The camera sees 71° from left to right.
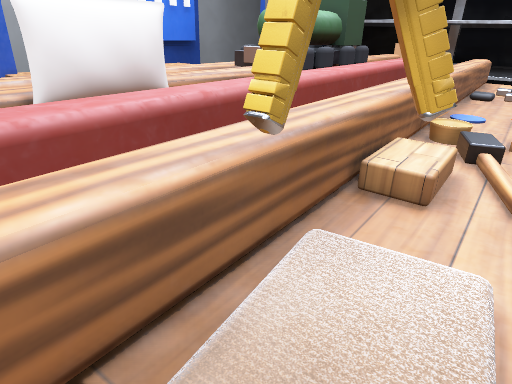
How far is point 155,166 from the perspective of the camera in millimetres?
344

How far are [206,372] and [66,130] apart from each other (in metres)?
0.398

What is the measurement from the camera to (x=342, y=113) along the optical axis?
61.7cm

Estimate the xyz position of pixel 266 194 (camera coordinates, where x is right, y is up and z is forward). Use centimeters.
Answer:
(1.3, -0.3, 45.3)

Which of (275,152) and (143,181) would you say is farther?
(275,152)

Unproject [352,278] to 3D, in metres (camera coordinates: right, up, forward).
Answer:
(0.102, -0.092, 0.379)

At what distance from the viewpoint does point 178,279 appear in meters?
0.359

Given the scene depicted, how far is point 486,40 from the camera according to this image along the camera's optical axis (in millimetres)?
4886

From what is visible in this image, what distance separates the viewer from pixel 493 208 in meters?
0.625

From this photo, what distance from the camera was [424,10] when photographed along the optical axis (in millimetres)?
202

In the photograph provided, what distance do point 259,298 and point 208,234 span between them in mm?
85

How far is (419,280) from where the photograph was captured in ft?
1.243

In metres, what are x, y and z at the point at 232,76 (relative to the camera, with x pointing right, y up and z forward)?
(-0.077, 0.380, 1.180)

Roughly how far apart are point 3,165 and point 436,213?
0.643 meters

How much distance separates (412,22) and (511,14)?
5.916m

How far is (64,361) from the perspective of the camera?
27.6 centimetres

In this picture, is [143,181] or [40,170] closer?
[143,181]

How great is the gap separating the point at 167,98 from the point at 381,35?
19.391ft

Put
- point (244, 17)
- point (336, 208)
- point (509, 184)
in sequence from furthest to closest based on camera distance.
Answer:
1. point (244, 17)
2. point (509, 184)
3. point (336, 208)

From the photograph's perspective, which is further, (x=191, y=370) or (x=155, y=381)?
(x=155, y=381)

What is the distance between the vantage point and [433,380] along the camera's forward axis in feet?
0.882

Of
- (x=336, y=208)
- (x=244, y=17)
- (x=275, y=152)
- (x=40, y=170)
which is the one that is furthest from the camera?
(x=244, y=17)

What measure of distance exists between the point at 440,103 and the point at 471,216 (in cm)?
45.7
